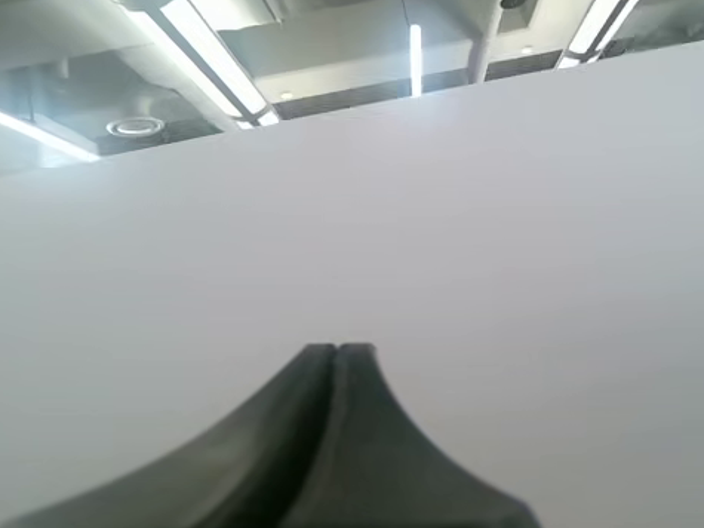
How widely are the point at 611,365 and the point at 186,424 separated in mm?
354

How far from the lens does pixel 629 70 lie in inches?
17.60

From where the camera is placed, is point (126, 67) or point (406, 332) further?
point (126, 67)

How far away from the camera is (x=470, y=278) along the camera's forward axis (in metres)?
0.466

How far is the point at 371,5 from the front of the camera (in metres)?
2.695

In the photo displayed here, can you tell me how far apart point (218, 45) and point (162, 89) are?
47.03 inches

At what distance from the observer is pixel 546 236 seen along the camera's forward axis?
457mm

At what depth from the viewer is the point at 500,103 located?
46.5 centimetres

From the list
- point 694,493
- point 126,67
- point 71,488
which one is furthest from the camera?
point 126,67

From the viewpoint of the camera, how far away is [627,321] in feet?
1.467

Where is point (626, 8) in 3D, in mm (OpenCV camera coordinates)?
(1083, -1013, 2132)

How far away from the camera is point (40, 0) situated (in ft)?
6.689

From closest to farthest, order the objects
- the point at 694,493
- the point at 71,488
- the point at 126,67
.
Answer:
the point at 694,493
the point at 71,488
the point at 126,67

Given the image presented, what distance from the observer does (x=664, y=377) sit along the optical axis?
0.443 meters

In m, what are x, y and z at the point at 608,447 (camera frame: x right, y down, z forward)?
(0.205, 0.147, 0.448)

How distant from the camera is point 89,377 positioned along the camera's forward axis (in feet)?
1.698

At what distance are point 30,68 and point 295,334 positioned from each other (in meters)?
3.030

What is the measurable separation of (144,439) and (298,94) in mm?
3172

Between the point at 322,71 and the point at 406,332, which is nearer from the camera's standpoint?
the point at 406,332

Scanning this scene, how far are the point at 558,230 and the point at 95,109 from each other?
342.1cm

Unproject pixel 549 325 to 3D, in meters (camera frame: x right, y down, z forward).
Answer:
(0.160, 0.050, 0.456)

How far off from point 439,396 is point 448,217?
0.146 metres
